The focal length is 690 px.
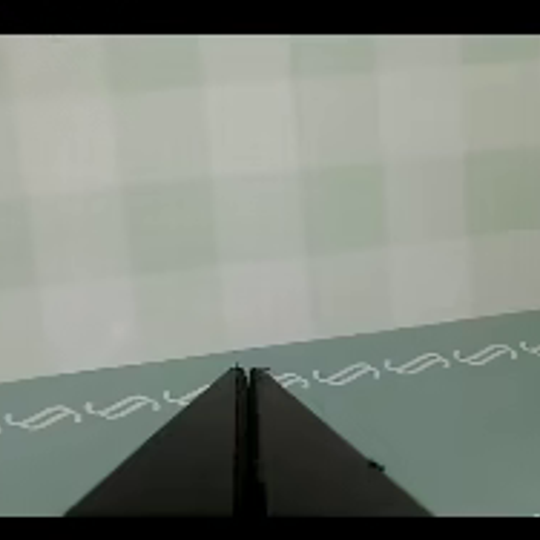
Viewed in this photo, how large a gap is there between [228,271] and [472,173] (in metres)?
0.123

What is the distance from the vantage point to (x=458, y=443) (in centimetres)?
34.1

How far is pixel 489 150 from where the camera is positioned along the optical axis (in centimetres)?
32.6

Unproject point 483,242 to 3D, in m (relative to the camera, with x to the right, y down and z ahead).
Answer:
(0.102, -0.013, 0.331)

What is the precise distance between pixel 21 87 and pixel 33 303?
0.091 meters

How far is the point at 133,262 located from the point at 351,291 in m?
0.101

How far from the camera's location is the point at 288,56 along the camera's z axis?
0.303 m

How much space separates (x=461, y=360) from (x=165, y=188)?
0.163m

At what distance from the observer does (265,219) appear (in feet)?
1.021

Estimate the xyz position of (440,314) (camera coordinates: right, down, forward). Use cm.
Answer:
(8.2, 2.1, 33.1)

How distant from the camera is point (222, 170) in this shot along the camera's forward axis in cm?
30.5

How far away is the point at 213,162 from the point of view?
304 mm

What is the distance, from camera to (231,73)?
0.300m

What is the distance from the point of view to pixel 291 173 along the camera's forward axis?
31.1cm

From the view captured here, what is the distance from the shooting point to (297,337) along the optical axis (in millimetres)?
320

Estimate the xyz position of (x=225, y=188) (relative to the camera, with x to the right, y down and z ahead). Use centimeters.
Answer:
(-2.0, -3.6, 30.6)

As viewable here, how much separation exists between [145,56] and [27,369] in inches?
5.69

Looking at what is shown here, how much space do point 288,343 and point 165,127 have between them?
4.39 inches
